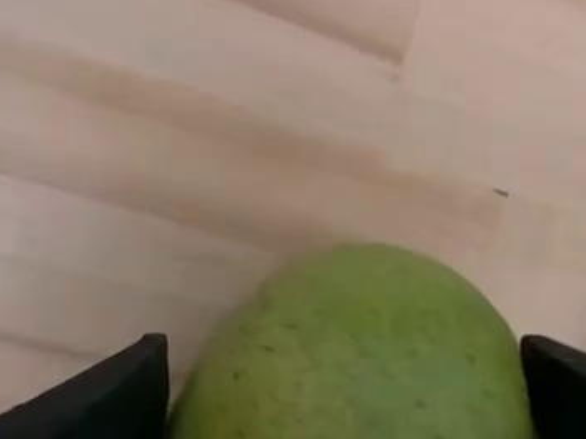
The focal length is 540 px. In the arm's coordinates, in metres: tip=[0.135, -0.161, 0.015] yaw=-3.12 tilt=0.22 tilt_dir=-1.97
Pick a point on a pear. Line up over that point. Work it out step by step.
Pear: pixel (354, 401)
Spot straight below the gripper: (353, 353)
Error right in the picture: about -0.006 m
Error up in the picture: about 0.003 m
Picture right, in the arm's axes = (cos(yaw), sin(yaw)) = (cos(-3.12), sin(-3.12)) = (-1.000, -0.022)
Picture up, in the arm's axes = (-sin(yaw), cos(yaw)) = (0.022, -1.000)
Move = error right * picture right + error up * picture up = -0.006 * (-1.000, -0.022) + 0.003 * (0.022, -1.000) = (0.006, -0.003) m
New position = tip + move = (0.135, -0.161) + (0.006, -0.003) = (0.141, -0.164) m
Length of the move = sqrt(0.006^2 + (-0.003)^2) = 0.007 m
Lined up already (within 0.02 m)? 0.007 < 0.02, so yes
